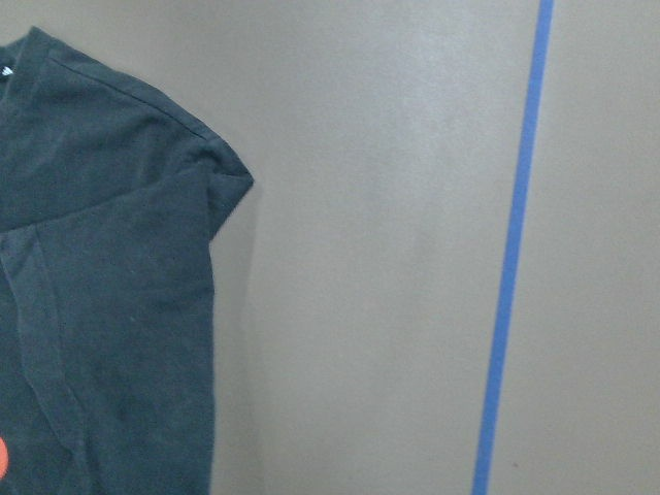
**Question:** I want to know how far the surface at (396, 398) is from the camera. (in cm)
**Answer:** Around 30.6 centimeters.

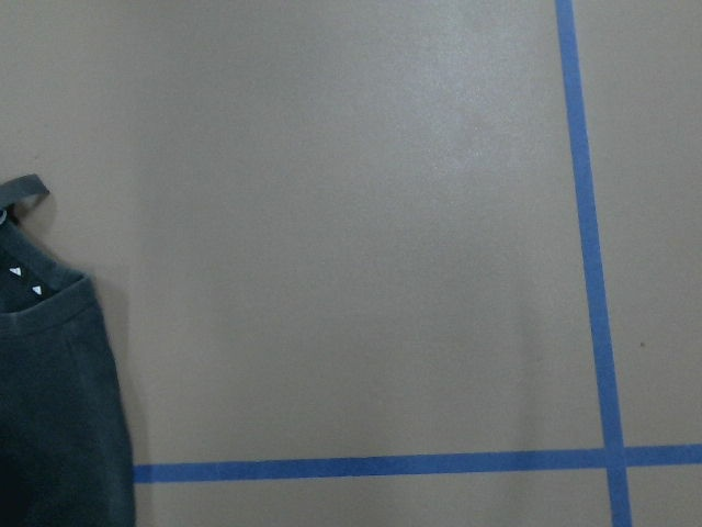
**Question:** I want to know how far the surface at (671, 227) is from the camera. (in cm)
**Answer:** Around 27.8 centimeters.

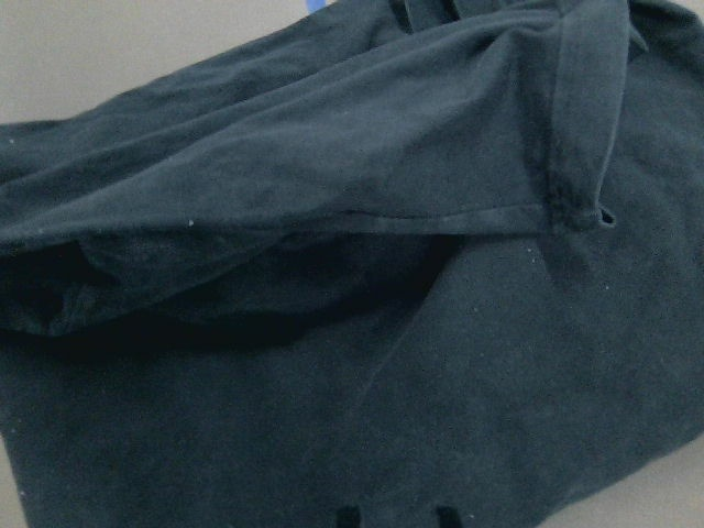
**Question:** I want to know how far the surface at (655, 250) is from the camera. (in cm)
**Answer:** Around 22.5 centimeters.

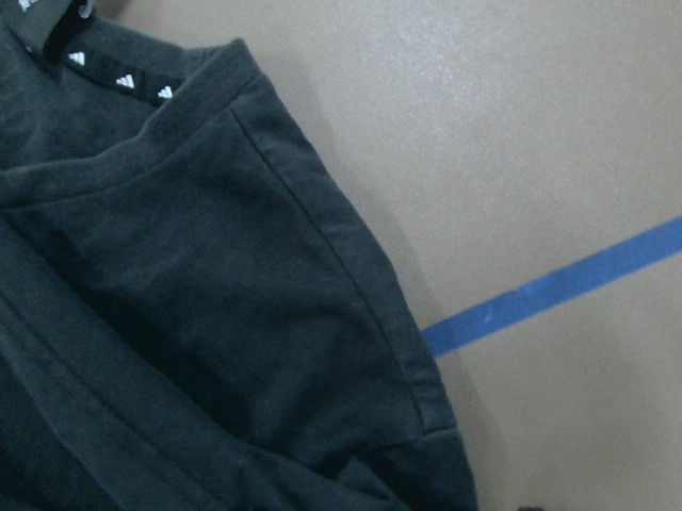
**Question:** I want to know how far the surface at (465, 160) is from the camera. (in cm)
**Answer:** Around 16.6 centimeters.

